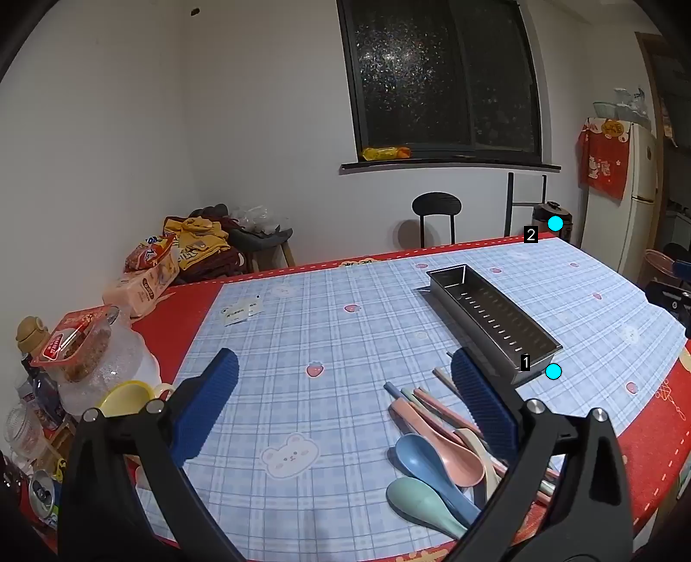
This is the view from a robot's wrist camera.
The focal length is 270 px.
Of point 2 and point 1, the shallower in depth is point 1.
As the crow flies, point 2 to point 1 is 129.9 cm.
